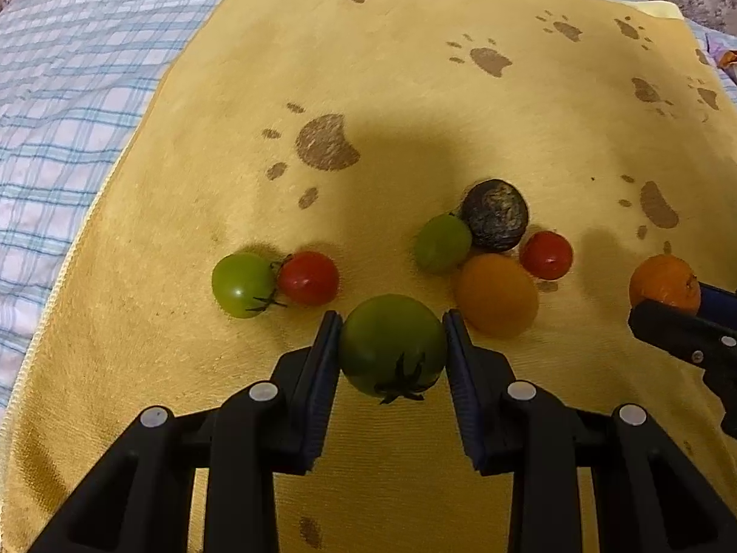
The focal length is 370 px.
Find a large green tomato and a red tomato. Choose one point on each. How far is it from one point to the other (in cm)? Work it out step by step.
Large green tomato: at (243, 278), depth ~ 15.0 cm
Red tomato: at (306, 278), depth ~ 15.8 cm
Gap in the image plane ~ 2.7 cm
Depth gap = 15.8 - 15.0 = 0.8 cm
Straight-line distance = sqrt(gap in the image plane**2 + depth gap**2) = sqrt(2.7**2 + 0.8**2) = 2.8 cm
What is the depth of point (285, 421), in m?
0.073
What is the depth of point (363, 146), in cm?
22.0
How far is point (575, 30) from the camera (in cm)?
36.5
